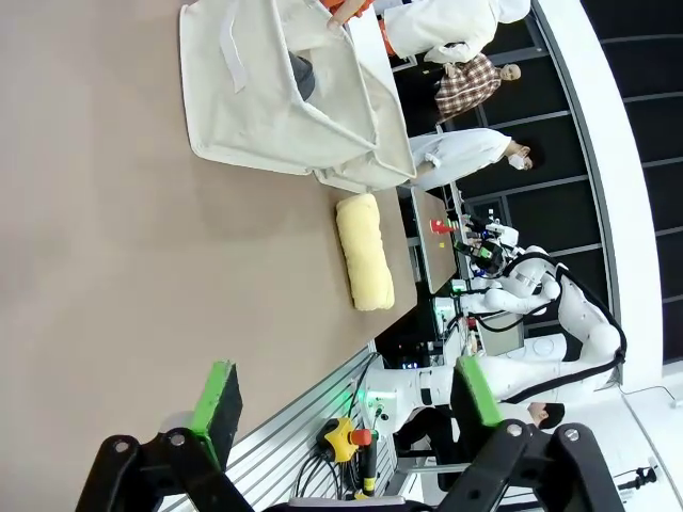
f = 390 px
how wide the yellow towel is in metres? Width-wise, the yellow towel comes in at 0.072 m.
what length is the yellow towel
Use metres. Along its longest axis, the yellow towel measures 0.209 m.
